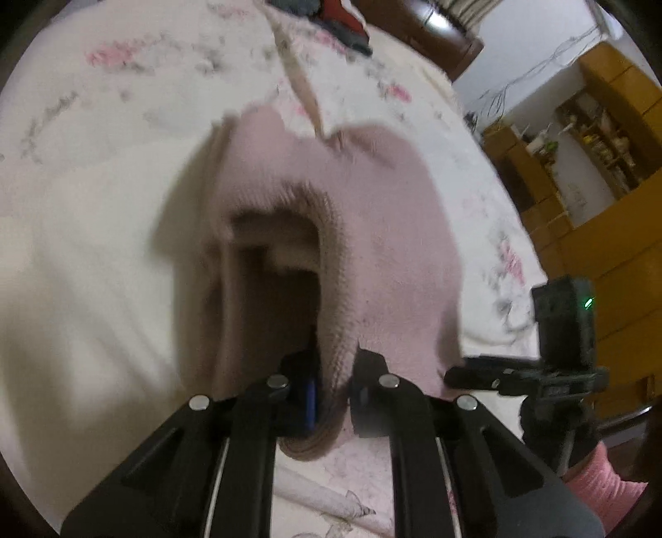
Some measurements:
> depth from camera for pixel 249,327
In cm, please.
12.6
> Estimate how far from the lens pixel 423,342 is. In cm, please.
18.0
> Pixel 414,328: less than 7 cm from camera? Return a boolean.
false
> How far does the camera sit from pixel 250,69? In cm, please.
28.3
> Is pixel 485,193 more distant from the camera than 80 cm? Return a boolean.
false
